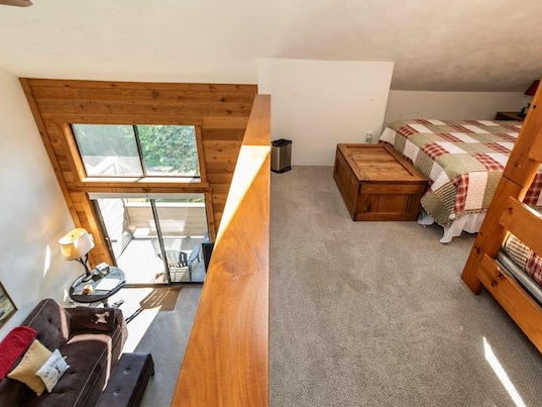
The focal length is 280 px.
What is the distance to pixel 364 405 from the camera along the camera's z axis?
4.08 feet

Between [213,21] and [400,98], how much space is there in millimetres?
2869

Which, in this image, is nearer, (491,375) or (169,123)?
(491,375)

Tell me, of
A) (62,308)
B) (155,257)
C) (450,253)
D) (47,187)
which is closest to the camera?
(450,253)

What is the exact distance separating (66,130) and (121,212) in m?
1.46

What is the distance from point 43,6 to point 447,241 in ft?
12.0

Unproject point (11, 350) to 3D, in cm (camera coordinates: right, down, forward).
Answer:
(-247, 141, 278)

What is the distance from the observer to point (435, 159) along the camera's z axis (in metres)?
2.26

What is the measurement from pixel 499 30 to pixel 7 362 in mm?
5437

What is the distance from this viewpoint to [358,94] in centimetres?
332

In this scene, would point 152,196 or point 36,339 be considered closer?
point 36,339

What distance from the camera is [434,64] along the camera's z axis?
3133mm

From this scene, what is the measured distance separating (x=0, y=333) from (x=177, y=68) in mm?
3380

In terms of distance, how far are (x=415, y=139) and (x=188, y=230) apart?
3.86 m

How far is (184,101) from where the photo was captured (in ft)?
12.8

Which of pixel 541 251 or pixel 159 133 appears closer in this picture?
pixel 541 251

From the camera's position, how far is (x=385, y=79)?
323cm

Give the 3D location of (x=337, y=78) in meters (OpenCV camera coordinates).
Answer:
(0.77, -1.43, 3.23)

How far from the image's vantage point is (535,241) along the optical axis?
1.24 metres

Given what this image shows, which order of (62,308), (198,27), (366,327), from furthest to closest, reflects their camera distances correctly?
1. (62,308)
2. (198,27)
3. (366,327)

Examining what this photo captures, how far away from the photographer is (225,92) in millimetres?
3842

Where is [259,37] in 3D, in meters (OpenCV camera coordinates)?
(-0.10, -1.56, 2.71)

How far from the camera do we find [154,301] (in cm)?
447
